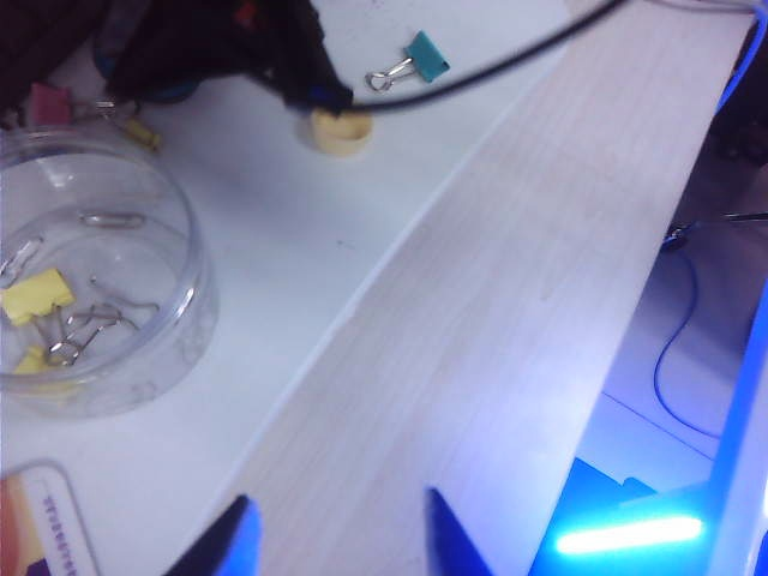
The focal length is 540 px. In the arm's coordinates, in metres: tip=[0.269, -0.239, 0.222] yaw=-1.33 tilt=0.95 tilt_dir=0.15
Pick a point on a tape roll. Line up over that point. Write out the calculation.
Tape roll: pixel (339, 131)
Where the gripper would land: (323, 531)
Gap right in the picture ≈ -0.007 m, after correcting for the viewing angle (in raw pixels, the point is right of the landing spot)
Gap up in the picture ≈ 0.198 m
Picture right, in the arm's axes = (cos(yaw), sin(yaw)) = (cos(-1.33), sin(-1.33)) = (0.238, -0.971)
Picture up, in the arm's axes = (-sin(yaw), cos(yaw)) = (0.971, 0.238)
Move = gap right × picture right + gap up × picture up = -0.007 × (0.238, -0.971) + 0.198 × (0.971, 0.238) = (0.191, 0.054) m
New position = tip + move = (0.269, -0.239) + (0.191, 0.054) = (0.460, -0.185) m
Distance to move = √(0.191² + 0.054²) = 0.198 m
Lined up before moving (within 0.02 m)? 0.198 ≥ 0.02, so no
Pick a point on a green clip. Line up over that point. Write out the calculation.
Green clip: pixel (419, 61)
Where the gripper would land: (323, 531)
Gap right in the picture ≈ 0.038 m
Gap up in the picture ≈ 0.253 m
Picture right, in the arm's axes = (cos(yaw), sin(yaw)) = (cos(-1.33), sin(-1.33)) = (0.238, -0.971)
Picture up, in the arm's axes = (-sin(yaw), cos(yaw)) = (0.971, 0.238)
Move = gap right × picture right + gap up × picture up = 0.038 × (0.238, -0.971) + 0.253 × (0.971, 0.238) = (0.255, 0.023) m
New position = tip + move = (0.269, -0.239) + (0.255, 0.023) = (0.524, -0.216) m
Distance to move = √(0.255² + 0.023²) = 0.256 m
Lined up before moving (within 0.02 m)? 0.256 ≥ 0.02, so no
